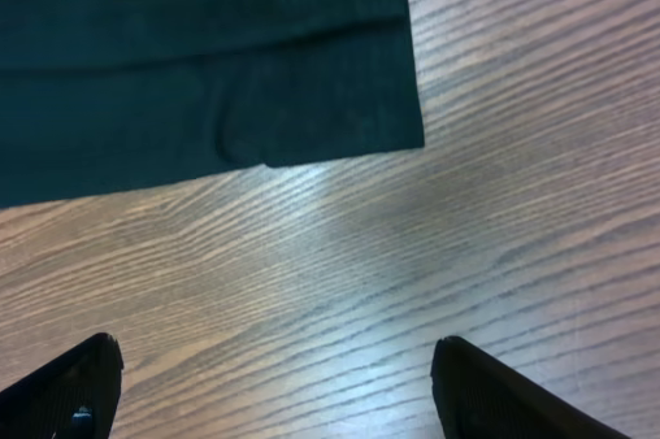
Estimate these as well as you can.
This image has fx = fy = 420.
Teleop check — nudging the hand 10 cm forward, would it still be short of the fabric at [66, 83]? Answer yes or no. yes
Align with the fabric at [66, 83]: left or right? left
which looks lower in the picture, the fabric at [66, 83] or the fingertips the fingertips
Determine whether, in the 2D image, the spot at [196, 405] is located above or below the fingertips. below
